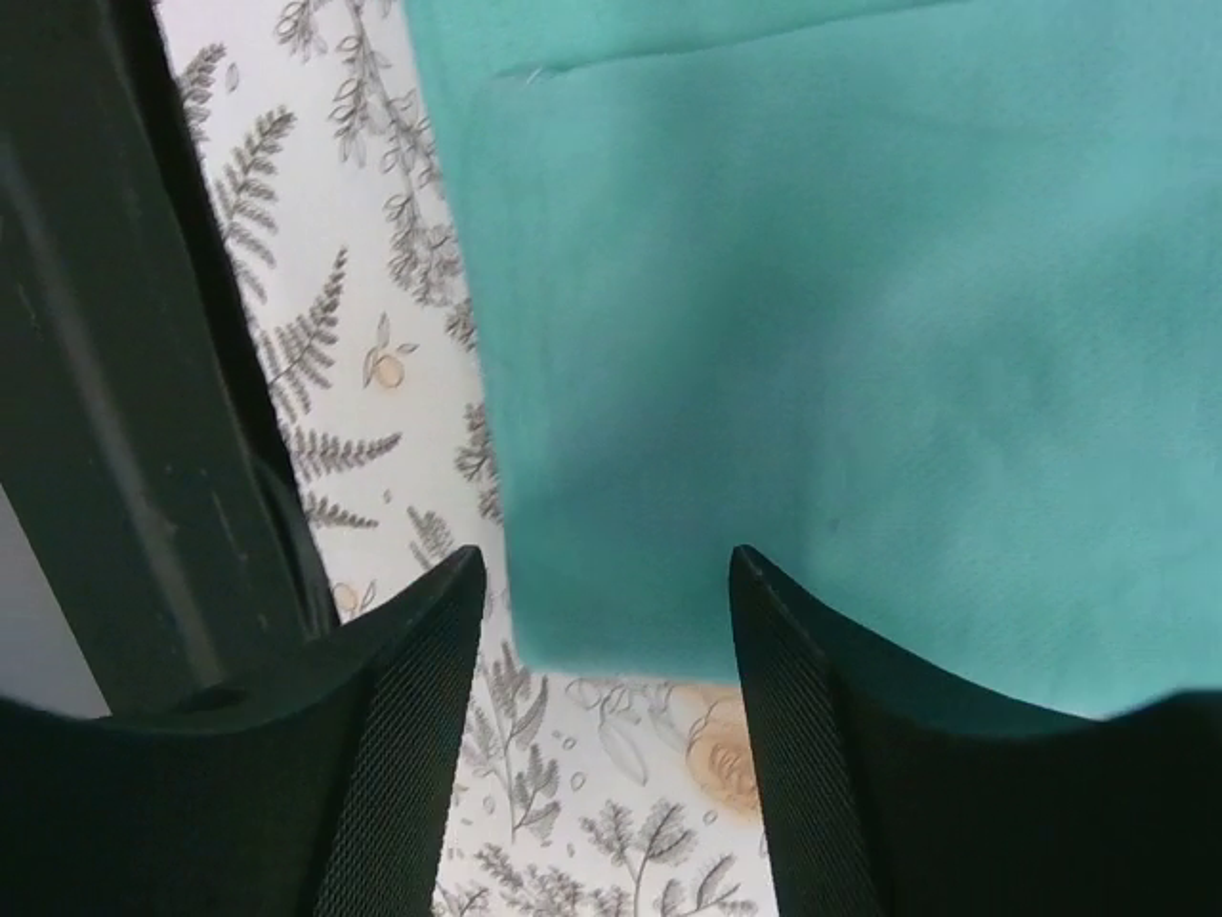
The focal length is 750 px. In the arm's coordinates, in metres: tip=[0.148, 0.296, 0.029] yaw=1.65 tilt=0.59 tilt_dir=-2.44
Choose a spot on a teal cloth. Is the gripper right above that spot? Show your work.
Teal cloth: at (850, 297)
Spot straight below the gripper: (624, 539)
Offset right in the picture ≈ 0.040 m
Offset up in the picture ≈ 0.053 m
Picture right, in the arm's axes = (cos(yaw), sin(yaw)) = (cos(1.65), sin(1.65)) = (-0.079, 0.997)
Picture up, in the arm's axes = (-sin(yaw), cos(yaw)) = (-0.997, -0.079)
Move = offset right * picture right + offset up * picture up = 0.040 * (-0.079, 0.997) + 0.053 * (-0.997, -0.079) = (-0.056, 0.036) m
Target = tip + move = (0.148, 0.296) + (-0.056, 0.036) = (0.092, 0.332) m
Distance to move = sqrt((-0.056)^2 + 0.036^2) = 0.067 m
Lined up (within 0.02 m)? 0.067 >= 0.02, so no
